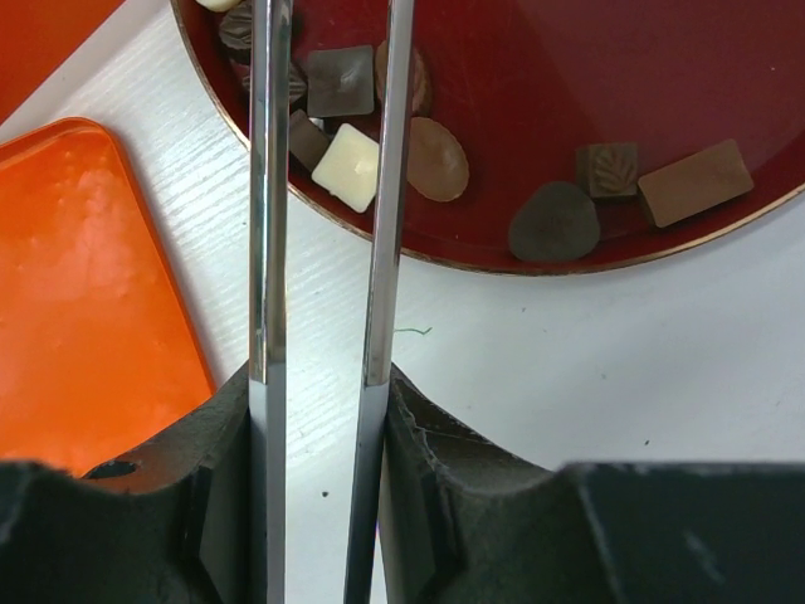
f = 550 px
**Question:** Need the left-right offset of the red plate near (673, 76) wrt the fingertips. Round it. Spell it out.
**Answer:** right by fourteen centimetres

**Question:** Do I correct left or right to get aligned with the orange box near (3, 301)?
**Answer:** left

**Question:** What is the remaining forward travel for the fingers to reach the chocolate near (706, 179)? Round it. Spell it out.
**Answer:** eight centimetres

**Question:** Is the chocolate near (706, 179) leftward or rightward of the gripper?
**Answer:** right

